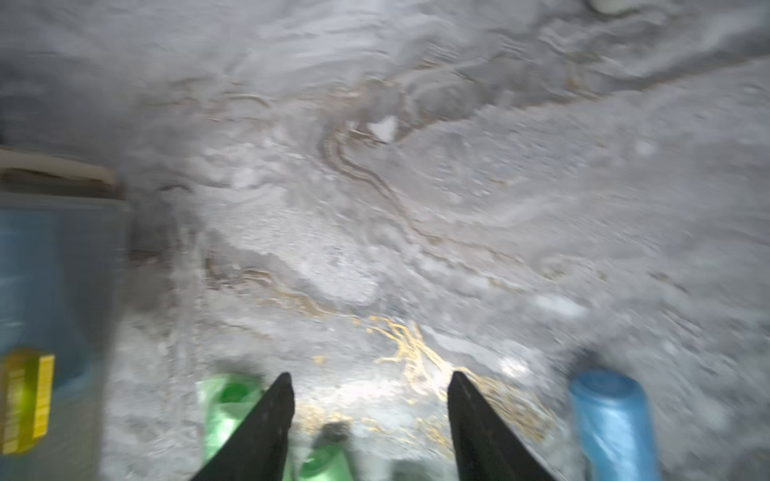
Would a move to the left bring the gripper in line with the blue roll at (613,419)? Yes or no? no
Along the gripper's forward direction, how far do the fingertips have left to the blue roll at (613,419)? Around 0.037 meters to go.
